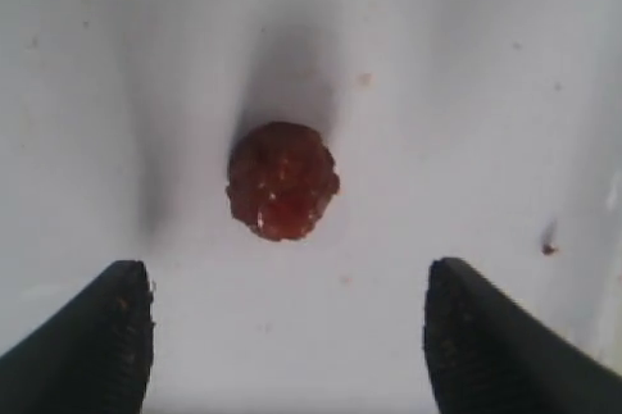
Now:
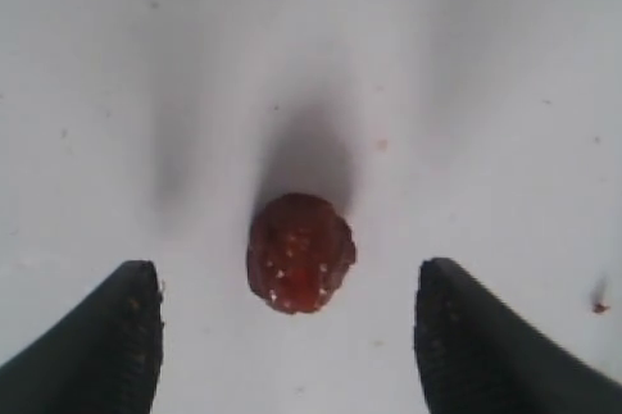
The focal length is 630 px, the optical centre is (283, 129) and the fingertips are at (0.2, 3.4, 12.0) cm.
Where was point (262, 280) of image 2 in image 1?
[248, 204]
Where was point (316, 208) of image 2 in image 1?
[302, 135]
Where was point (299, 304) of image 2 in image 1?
[285, 230]
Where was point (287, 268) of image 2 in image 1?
[276, 192]
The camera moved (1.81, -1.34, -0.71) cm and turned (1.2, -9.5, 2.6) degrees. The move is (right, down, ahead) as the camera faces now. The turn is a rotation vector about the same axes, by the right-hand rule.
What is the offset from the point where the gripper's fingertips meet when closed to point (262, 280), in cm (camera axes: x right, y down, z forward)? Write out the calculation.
Match in image 1: (248, 204)
Lens distortion: small
Corrected for the turn = (248, 204) rotated by (-1.2, 9.5, -2.6) degrees = (357, 217)
Parallax in x = 357 − 262 = 95 px
Pixels from centre = 357 − 283 = 74 px
Depth = (focal length × move right − pixels from centre × move ahead) ÷ parallax = (630 × 1.81 − 74 × (-0.71)) ÷ 95 = (1140.3 − (-52.54)) ÷ 95 = 1192.84 ÷ 95 = 12.6 cm
Right of the camera = (x − centre x) × depth ÷ focal length = (262 − 283) × 12.6 ÷ 630 = -0.4 cm
Down from the camera = (y − centre y) × depth ÷ focal length = (280 − 129) × 12.6 ÷ 630 = 3.0 cm
Offset = (right, down, depth) − fingertips = (-0.4, 3.0, 12.6) − (0.2, 3.4, 12.0) = (-0.6, -0.4, 0.6) cm
Between the fingers? maybe
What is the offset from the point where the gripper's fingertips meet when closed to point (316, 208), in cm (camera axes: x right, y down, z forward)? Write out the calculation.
Match in image 1: (302, 135)
Lens distortion: small
Corrected for the turn = (302, 135) rotated by (-1.2, 9.5, -2.6) degrees = (409, 145)
Parallax in x = 409 − 316 = 93 px
Pixels from centre = 409 − 283 = 126 px
Depth = (focal length × move right − pixels from centre × move ahead) ÷ parallax = (630 × 1.81 − 126 × (-0.71)) ÷ 93 = (1140.3 − (-89.46)) ÷ 93 = 1229.76 ÷ 93 = 13.2 cm
Right of the camera = (x − centre x) × depth ÷ focal length = (316 − 283) × 13.2 ÷ 630 = 0.7 cm
Down from the camera = (y − centre y) × depth ÷ focal length = (208 − 129) × 13.2 ÷ 630 = 1.7 cm
Offset = (right, down, depth) − fingertips = (0.7, 1.7, 13.2) − (0.2, 3.4, 12.0) = (0.5, -1.7, 1.2) cm
Between the fingers? no
